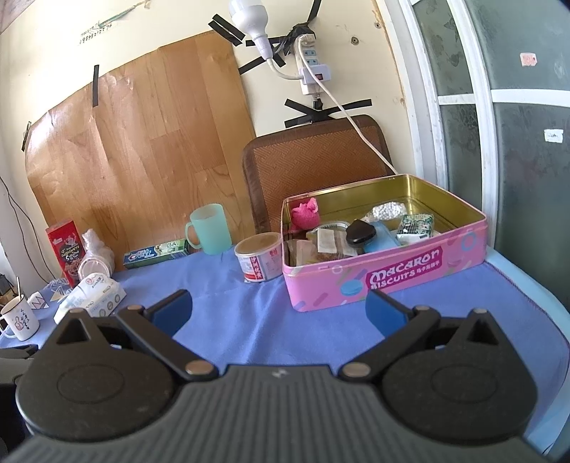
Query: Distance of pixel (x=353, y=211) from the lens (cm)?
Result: I'd say 55.8 centimeters.
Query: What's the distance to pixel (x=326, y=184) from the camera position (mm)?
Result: 597 millimeters or so.
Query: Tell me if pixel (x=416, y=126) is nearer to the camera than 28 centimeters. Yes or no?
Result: No
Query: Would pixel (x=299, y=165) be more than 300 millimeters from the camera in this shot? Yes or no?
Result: Yes
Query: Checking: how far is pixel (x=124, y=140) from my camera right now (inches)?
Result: It's about 22.3 inches away.
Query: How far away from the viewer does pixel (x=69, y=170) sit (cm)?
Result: It's about 57.2 centimeters away.
